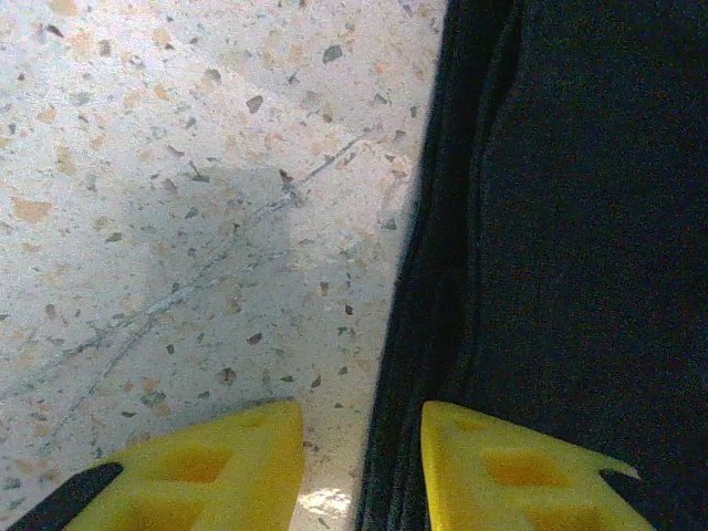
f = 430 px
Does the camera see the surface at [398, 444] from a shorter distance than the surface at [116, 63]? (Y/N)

N

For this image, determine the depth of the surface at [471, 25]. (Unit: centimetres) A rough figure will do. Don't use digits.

Nine centimetres

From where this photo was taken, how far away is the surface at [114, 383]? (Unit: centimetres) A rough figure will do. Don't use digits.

Eight centimetres

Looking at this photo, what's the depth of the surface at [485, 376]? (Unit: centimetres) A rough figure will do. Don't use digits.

Ten centimetres

